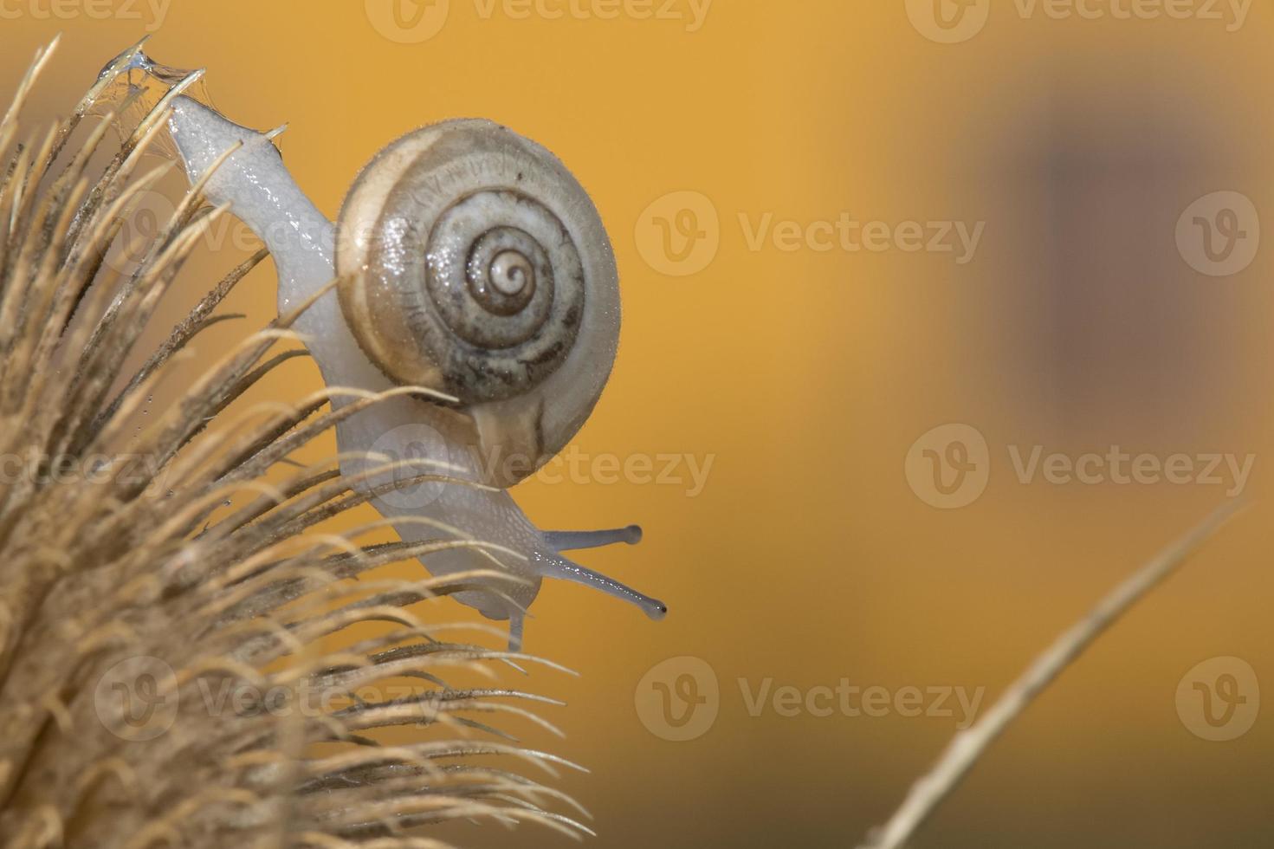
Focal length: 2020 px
<question>How wide does the hand have to open to take the snail shell located at (483, 283)?</question>
<answer>Approximately 1.2 centimeters</answer>
<question>Where along the depth axis is the snail shell located at (483, 283), counting from the camera?</question>
<answer>Approximately 6.9 centimeters</answer>
